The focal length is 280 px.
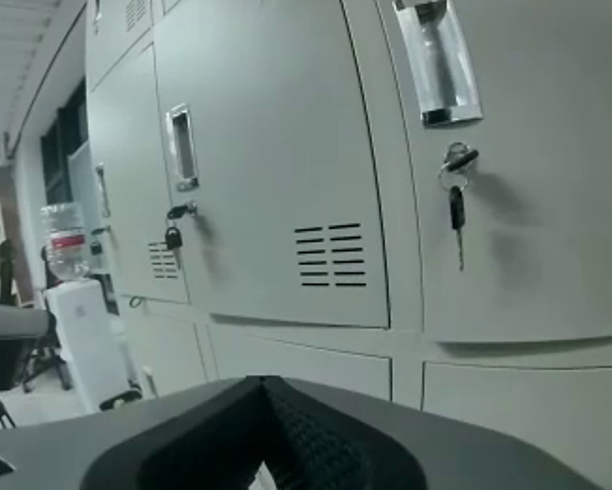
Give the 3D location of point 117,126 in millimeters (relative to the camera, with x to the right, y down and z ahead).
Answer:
(-336, -215, 421)

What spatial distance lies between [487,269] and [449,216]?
4.7 cm

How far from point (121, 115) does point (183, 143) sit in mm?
208

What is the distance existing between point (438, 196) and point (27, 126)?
422.7 centimetres

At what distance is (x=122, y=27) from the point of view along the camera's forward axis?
15.08 inches

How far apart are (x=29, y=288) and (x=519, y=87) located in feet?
16.72

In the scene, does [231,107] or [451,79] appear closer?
[451,79]

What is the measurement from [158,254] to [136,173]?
0.463 feet

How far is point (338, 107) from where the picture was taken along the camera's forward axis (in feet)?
0.77

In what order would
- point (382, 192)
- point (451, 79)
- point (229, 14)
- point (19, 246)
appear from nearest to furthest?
point (451, 79), point (382, 192), point (229, 14), point (19, 246)

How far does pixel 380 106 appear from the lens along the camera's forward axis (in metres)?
0.22

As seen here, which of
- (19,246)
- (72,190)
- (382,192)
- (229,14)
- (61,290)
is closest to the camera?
(382,192)

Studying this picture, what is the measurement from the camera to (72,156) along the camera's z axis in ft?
7.37

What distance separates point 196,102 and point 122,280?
1.281ft

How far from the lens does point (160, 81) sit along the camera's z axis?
341mm

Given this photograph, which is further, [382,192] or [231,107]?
[231,107]

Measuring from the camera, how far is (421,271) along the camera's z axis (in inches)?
9.08

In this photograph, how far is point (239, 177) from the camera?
29.8 centimetres

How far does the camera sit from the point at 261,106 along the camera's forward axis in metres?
0.27

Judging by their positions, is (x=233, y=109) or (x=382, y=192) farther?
(x=233, y=109)

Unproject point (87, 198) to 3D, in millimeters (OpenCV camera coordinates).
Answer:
(-2021, -435, 2163)

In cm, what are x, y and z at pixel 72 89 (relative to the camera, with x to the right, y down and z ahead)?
(-224.1, -153.5, 199.6)

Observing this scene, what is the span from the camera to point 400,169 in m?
0.22
